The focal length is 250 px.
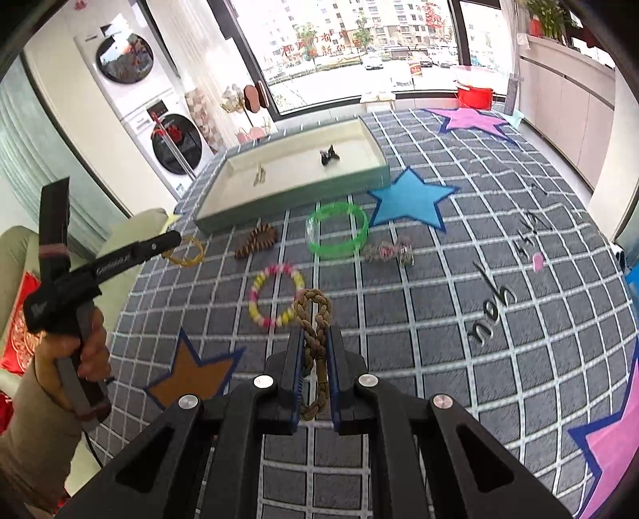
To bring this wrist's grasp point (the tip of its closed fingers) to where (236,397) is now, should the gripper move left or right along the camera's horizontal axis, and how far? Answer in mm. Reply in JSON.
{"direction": "left", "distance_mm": 24}

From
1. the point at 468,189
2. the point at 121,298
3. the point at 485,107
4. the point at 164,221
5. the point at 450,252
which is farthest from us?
the point at 485,107

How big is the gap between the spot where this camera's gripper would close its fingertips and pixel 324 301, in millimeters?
22

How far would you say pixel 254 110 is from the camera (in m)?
1.50

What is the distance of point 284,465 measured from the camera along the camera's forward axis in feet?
0.49

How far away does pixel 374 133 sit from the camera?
403mm

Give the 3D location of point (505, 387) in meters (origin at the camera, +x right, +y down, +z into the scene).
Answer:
(0.150, 0.090, 0.131)

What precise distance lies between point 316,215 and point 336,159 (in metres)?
0.15

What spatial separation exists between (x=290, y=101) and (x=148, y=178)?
4.881ft

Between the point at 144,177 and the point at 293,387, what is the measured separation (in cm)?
126.1

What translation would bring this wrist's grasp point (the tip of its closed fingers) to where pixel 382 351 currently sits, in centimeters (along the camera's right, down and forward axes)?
(5.5, 2.7, 5.7)

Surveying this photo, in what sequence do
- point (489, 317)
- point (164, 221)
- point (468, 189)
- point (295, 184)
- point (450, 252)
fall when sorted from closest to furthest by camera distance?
point (489, 317) < point (450, 252) < point (468, 189) < point (295, 184) < point (164, 221)

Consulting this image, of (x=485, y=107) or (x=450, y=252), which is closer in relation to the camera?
(x=450, y=252)

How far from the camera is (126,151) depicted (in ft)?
2.56

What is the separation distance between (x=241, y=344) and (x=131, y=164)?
1.13m

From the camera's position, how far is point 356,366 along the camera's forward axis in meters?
0.08

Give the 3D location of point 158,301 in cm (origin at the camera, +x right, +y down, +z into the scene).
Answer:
(-22.8, 4.2, 30.9)

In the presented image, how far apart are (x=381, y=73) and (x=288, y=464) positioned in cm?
227.4

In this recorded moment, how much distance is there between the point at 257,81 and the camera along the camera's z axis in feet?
5.17

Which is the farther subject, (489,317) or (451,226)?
(451,226)

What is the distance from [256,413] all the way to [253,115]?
2128mm

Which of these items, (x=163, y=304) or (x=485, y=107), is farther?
(x=485, y=107)

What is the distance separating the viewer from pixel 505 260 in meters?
0.19

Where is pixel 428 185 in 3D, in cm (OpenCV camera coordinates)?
(15.0, -11.4, 28.0)

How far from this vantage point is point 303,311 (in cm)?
13.3

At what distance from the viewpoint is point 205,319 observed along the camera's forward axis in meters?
0.26

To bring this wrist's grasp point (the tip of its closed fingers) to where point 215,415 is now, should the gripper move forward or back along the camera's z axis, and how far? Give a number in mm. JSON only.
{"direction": "back", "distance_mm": 69}
